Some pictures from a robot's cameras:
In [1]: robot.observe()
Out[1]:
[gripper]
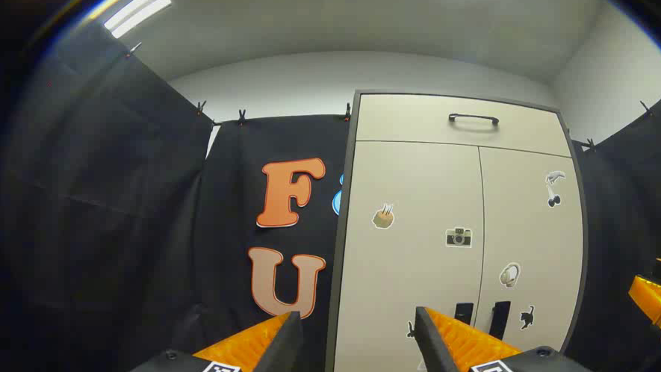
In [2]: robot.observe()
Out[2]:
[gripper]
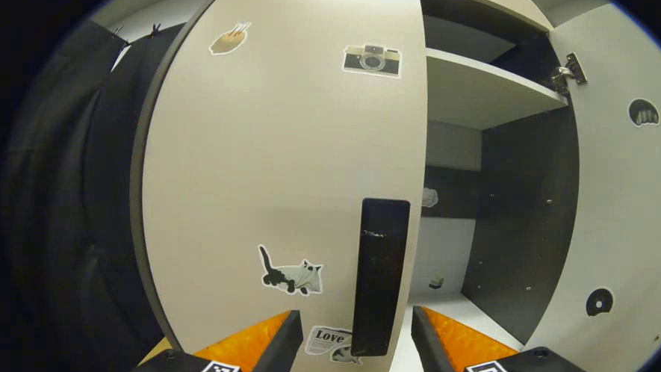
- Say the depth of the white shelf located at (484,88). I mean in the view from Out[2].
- 25.2 cm
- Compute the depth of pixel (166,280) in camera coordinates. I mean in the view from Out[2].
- 18.4 cm
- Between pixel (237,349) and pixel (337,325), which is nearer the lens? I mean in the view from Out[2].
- Pixel (237,349)
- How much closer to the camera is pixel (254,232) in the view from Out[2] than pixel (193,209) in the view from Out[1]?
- 67.6 cm
